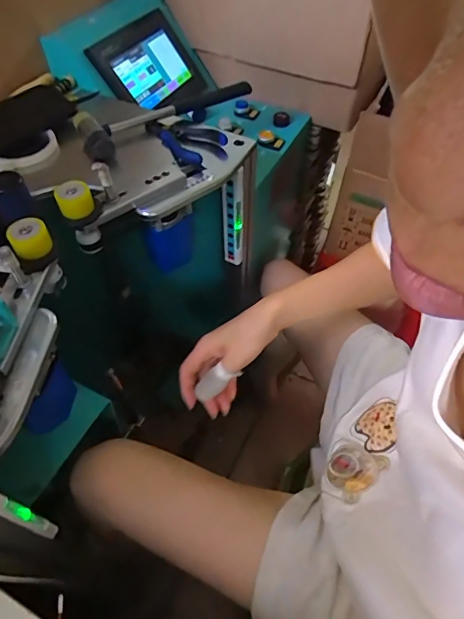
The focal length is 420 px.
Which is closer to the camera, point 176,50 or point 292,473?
point 176,50

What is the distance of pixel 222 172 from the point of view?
1.774 ft

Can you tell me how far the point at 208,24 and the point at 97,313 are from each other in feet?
2.165

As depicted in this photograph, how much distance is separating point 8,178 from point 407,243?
455 millimetres

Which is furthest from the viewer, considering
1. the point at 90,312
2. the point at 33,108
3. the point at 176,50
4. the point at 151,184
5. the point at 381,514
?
the point at 90,312

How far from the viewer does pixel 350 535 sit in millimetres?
369

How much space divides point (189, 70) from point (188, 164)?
1.169 feet

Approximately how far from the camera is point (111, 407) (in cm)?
55.4

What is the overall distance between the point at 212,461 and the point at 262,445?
14.3cm

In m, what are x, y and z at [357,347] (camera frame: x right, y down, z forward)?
(0.196, 0.059, 0.652)

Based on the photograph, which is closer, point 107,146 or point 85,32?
point 107,146

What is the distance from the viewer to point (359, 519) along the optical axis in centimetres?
37.9

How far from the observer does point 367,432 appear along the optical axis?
46.6 cm

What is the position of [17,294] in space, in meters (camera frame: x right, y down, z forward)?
(-0.203, -0.014, 0.402)

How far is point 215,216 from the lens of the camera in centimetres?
71.6

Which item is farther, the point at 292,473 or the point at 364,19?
the point at 292,473

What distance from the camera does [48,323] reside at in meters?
0.410

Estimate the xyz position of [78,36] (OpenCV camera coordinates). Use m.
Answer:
(-0.242, -0.432, 0.667)

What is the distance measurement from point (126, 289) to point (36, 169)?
0.496 metres

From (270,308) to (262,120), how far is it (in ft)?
1.513

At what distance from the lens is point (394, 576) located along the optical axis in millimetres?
307

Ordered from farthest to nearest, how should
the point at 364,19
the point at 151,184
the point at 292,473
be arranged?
1. the point at 292,473
2. the point at 364,19
3. the point at 151,184

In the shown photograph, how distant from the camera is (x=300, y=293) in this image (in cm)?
48.3
